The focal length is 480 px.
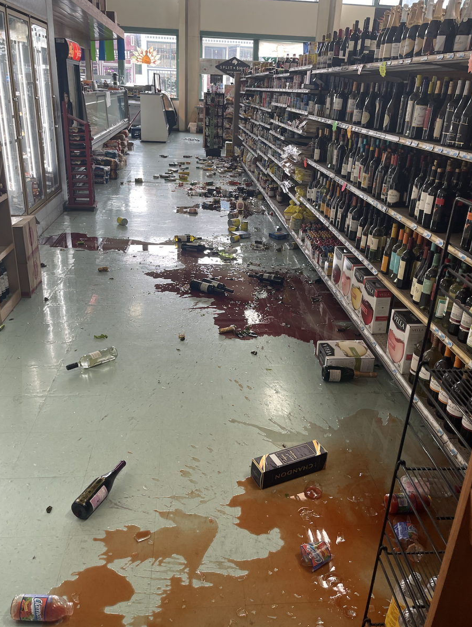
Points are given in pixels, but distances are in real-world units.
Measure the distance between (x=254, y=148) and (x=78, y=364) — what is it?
356 inches

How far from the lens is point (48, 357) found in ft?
12.4

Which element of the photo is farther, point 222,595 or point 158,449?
point 158,449

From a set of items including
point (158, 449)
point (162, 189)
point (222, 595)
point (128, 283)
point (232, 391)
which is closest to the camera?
point (222, 595)

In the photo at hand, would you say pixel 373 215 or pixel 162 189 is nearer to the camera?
pixel 373 215

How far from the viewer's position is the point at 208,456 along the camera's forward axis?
9.41 feet

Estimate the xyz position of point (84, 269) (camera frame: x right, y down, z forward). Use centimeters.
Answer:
(-181, -53, 567)

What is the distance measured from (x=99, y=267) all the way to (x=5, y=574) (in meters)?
4.05

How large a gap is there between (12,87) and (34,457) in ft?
16.1

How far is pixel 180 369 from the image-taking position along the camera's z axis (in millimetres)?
3736

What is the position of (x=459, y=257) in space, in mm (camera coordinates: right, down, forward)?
(1141, -289, 2436)

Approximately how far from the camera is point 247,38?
20096 mm

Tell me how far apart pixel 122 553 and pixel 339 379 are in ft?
6.73

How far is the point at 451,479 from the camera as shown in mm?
2760

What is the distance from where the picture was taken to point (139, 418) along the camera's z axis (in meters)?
3.15

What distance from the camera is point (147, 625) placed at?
6.46ft

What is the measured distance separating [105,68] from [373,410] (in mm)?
22584

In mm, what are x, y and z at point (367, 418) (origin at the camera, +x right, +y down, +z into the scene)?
(905, 725, 3291)

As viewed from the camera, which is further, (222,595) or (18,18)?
(18,18)

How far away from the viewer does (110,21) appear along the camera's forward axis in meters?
11.8

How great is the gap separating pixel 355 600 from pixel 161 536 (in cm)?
93

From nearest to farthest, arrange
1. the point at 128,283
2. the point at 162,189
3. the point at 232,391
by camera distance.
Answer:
1. the point at 232,391
2. the point at 128,283
3. the point at 162,189

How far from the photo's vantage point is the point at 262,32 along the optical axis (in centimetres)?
1991
